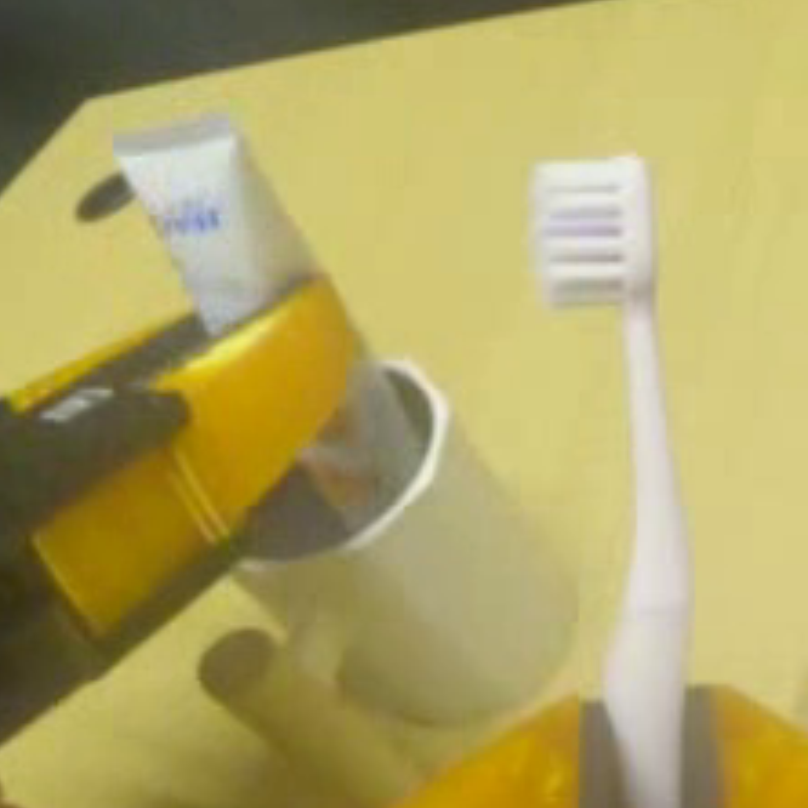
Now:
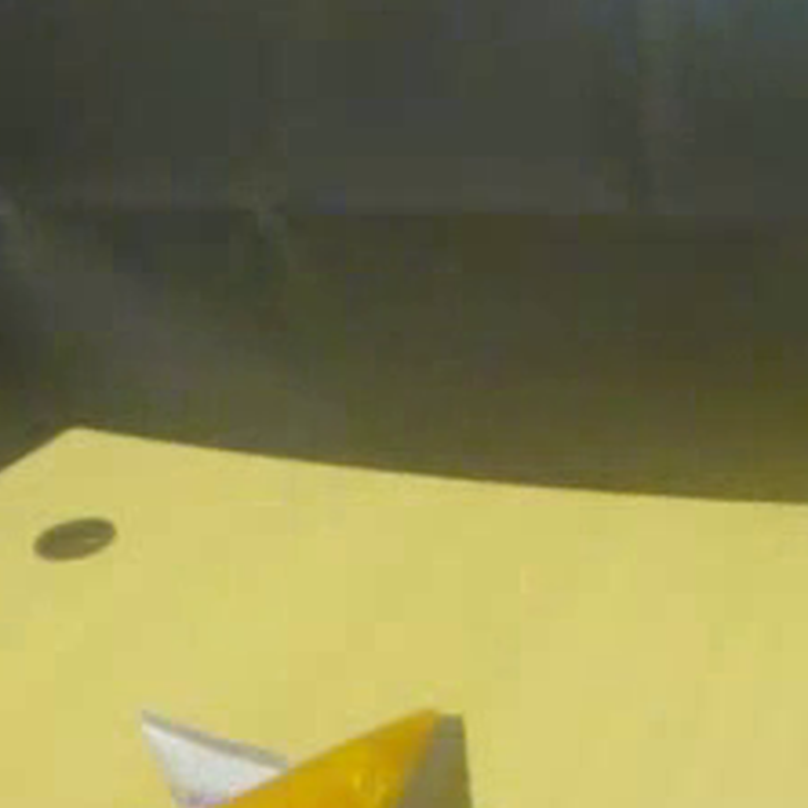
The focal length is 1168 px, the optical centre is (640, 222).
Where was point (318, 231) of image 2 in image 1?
out of view
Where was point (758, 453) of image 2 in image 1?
out of view
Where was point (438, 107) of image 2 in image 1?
out of view
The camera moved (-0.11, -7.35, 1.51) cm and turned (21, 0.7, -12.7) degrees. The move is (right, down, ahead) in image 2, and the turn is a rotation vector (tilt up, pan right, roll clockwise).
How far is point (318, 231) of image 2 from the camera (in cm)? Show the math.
In image 1: out of view, so can't triangulate
Estimated depth: about 79.6 cm
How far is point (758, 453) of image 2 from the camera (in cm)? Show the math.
In image 1: out of view, so can't triangulate
Estimated depth: about 68.6 cm
